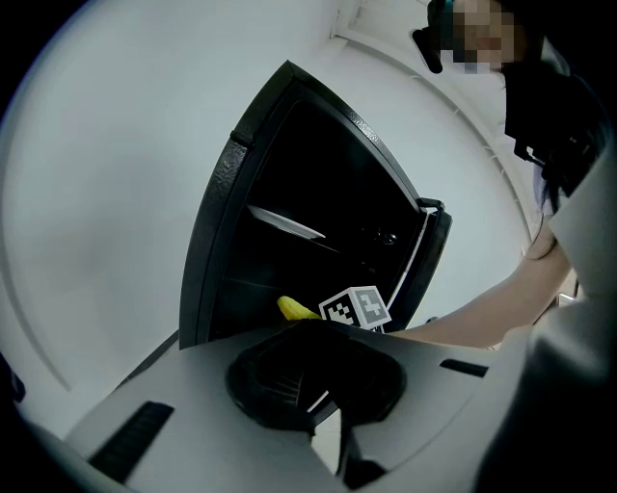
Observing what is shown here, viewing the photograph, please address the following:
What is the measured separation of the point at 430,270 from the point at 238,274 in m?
0.501

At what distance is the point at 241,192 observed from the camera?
0.109 metres

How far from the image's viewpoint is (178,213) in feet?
1.223

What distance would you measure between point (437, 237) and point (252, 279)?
50.8 centimetres

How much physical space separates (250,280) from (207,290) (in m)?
0.345

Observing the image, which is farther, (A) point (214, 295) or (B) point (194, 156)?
(B) point (194, 156)

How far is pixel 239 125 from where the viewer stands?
0.090 metres

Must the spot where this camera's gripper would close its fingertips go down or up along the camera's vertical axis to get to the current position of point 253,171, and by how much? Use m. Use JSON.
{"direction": "up", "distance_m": 0.115}

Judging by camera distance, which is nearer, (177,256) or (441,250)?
(441,250)

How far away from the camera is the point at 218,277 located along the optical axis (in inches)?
4.69

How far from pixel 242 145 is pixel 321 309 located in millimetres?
228

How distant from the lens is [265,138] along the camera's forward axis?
10.3 cm

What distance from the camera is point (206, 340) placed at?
0.127 metres

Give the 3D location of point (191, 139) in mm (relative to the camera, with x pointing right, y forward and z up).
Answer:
(-378, 326, 345)

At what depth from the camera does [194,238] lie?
0.101 metres

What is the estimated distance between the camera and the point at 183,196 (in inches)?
14.43

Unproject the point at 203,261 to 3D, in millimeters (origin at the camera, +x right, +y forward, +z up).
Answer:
(-90, 109, -13)

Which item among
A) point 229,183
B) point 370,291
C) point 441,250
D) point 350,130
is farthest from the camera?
point 441,250

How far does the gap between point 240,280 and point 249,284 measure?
32 mm

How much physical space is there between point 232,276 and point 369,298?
38.3 cm

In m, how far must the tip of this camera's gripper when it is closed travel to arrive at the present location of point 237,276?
0.384

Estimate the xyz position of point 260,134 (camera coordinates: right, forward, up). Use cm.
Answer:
(-4.0, 10.0, 9.3)

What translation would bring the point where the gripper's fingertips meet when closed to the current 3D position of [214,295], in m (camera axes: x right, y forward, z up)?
(-0.098, 0.011, 0.006)

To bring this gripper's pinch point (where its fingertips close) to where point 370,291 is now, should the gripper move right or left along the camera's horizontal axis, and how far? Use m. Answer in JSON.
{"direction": "right", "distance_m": 0.087}

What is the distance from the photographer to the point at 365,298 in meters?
0.195

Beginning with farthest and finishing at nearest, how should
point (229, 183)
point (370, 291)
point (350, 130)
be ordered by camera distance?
point (370, 291) → point (350, 130) → point (229, 183)

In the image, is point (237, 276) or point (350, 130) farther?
point (237, 276)
